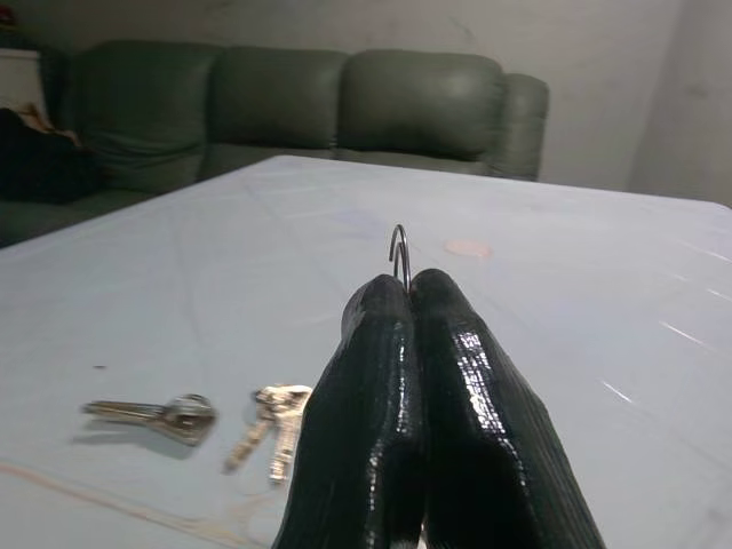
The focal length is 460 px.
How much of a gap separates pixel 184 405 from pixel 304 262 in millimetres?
203

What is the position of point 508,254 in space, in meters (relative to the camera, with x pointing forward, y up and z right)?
(0.462, 0.017, 0.144)

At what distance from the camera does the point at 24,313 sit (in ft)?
1.000

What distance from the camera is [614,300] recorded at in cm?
38.0

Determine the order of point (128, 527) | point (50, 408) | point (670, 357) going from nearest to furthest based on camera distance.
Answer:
point (128, 527) → point (50, 408) → point (670, 357)

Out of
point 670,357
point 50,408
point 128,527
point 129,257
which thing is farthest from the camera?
point 129,257

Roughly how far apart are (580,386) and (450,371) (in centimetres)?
23.8

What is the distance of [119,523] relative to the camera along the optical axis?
17.4 cm

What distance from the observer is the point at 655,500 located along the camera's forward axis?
197mm

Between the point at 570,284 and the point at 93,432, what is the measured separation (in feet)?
1.205

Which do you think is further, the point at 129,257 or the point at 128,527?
the point at 129,257

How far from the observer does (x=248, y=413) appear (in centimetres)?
22.9

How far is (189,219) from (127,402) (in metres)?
0.306

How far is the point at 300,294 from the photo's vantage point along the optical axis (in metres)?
0.356

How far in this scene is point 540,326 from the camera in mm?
331

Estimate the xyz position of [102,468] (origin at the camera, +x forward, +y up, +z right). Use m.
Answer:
(0.196, -0.083, -0.111)

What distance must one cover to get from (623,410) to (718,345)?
0.427ft

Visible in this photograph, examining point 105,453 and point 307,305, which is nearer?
point 105,453

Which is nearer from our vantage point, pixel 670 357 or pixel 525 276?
pixel 670 357

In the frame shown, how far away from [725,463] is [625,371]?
0.238 feet

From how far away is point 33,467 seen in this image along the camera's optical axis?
0.195 meters

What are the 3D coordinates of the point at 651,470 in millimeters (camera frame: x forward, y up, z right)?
(213, -92, 133)

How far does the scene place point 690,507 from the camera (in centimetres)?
19.5
